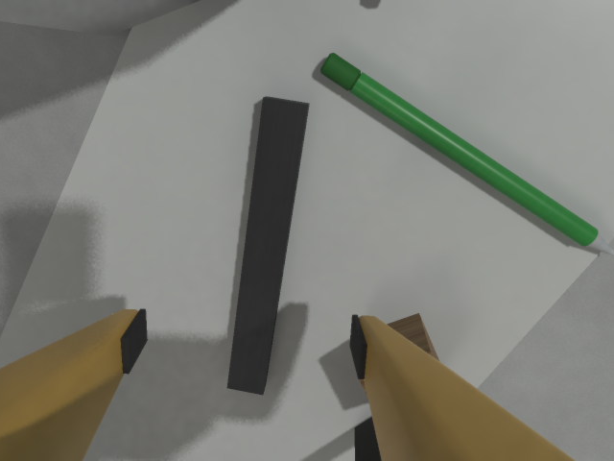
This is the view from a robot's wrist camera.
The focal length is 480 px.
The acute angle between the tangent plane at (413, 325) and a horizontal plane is 90°.
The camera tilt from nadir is 19°.
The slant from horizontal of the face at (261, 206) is 0°.
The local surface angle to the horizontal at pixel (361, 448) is 90°.
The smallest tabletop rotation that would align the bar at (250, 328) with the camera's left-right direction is 81°.
